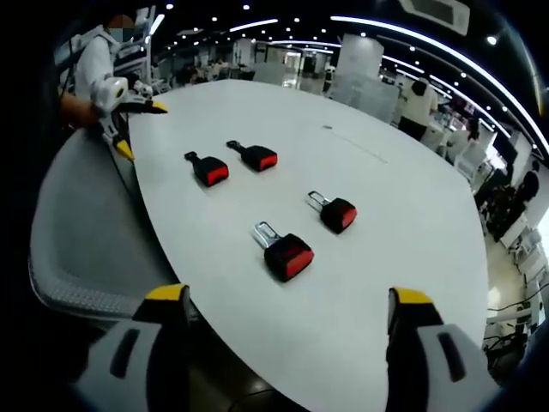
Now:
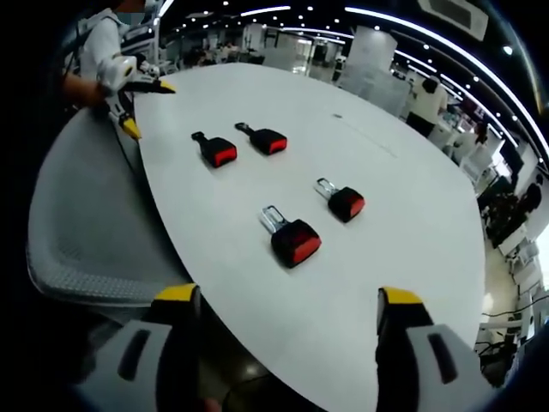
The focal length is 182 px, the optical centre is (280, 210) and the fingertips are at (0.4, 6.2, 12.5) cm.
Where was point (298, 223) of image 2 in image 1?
[289, 237]
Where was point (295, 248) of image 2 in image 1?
[288, 262]
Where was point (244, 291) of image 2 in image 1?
[240, 306]
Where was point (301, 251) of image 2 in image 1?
[294, 265]
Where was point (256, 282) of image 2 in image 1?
[251, 297]
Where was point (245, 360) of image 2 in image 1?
[245, 373]
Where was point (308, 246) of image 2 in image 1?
[301, 260]
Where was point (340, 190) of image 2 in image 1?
[331, 202]
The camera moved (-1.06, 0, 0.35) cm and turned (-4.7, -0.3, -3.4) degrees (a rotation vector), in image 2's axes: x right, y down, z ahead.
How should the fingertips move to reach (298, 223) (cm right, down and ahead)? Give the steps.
In image 1: (289, 237)
Lens distortion: small
Corrected for the turn = (289, 237) rotated by (4.7, 0.3, 3.4) degrees = (289, 222)
Shift in x = 289 - 298 = -9 px, too small to triangulate
Depth ≈ 22.7 cm
Right of the camera = (x - centre x) * depth / focal length = (298 - 280) * 22.7 / 182 = 2.2 cm
Down from the camera = (y - centre y) * depth / focal length = (223 - 210) * 22.7 / 182 = 1.6 cm
From the fingertips = (right, down, depth) - fingertips = (2.2, 1.6, 22.7) - (0.4, 6.2, 12.5) = (1.8, -4.6, 10.2) cm
Would closing now pinch that exact spot? no
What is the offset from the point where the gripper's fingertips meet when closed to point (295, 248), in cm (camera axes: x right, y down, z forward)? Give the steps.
In image 1: (288, 262)
Lens distortion: small
Corrected for the turn = (288, 262) rotated by (4.7, 0.3, 3.4) degrees = (286, 247)
Shift in x = 286 - 295 = -9 px, too small to triangulate
Depth ≈ 20.4 cm
Right of the camera = (x - centre x) * depth / focal length = (295 - 280) * 20.4 / 182 = 1.7 cm
Down from the camera = (y - centre y) * depth / focal length = (248 - 210) * 20.4 / 182 = 4.3 cm
From the fingertips = (right, down, depth) - fingertips = (1.7, 4.3, 20.4) - (0.4, 6.2, 12.5) = (1.3, -1.9, 7.9) cm
Would closing now pinch that exact spot? no
